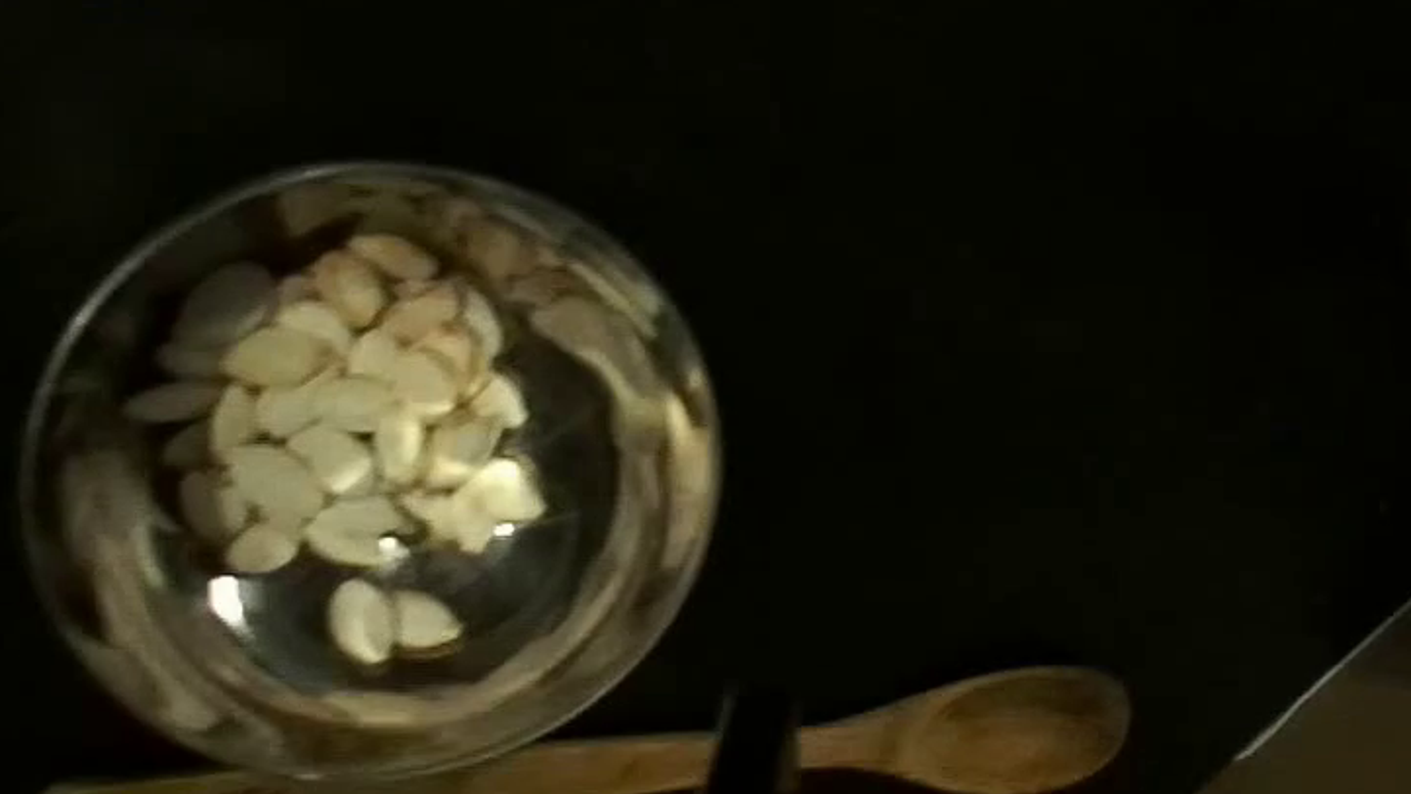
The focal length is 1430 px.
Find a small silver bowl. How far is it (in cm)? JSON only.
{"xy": [581, 556], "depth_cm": 30.8}
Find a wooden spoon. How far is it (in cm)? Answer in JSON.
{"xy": [1013, 740], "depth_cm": 44.6}
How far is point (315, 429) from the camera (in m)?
0.285
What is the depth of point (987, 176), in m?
0.358
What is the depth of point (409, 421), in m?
0.294
